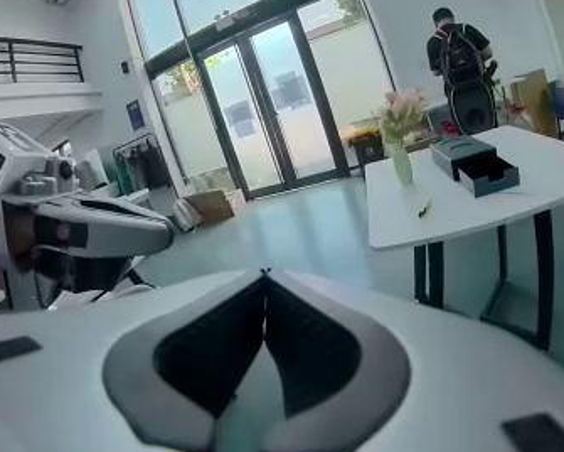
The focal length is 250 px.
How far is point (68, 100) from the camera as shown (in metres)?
2.937

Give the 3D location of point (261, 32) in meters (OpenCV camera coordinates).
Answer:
(-0.269, -2.629, 2.822)

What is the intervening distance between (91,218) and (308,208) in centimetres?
295.9

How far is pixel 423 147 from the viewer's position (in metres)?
2.224

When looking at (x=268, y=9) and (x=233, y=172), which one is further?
(x=233, y=172)

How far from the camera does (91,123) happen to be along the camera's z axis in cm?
368.5

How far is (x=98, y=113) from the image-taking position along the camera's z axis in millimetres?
3565

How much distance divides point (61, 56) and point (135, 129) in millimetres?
1983

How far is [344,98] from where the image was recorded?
121.04 inches

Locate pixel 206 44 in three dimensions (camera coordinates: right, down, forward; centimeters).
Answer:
(-112.1, -256.8, 295.0)

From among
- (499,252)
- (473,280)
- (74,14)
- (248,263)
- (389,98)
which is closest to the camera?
(389,98)

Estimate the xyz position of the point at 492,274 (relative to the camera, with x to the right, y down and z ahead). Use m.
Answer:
(1.098, 0.321, 1.187)

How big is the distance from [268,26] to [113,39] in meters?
2.678

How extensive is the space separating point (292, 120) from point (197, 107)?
59.82 inches

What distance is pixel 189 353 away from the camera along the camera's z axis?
0.245ft

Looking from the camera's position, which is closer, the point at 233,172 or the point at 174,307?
the point at 174,307

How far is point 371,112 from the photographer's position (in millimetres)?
3093

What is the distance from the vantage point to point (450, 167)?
693mm

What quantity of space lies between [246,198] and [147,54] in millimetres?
2958

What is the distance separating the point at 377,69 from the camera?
2807mm

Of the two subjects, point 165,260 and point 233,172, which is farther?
point 233,172

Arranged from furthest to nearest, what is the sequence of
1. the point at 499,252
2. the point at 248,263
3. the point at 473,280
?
1. the point at 248,263
2. the point at 473,280
3. the point at 499,252

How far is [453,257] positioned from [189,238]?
9.695 feet
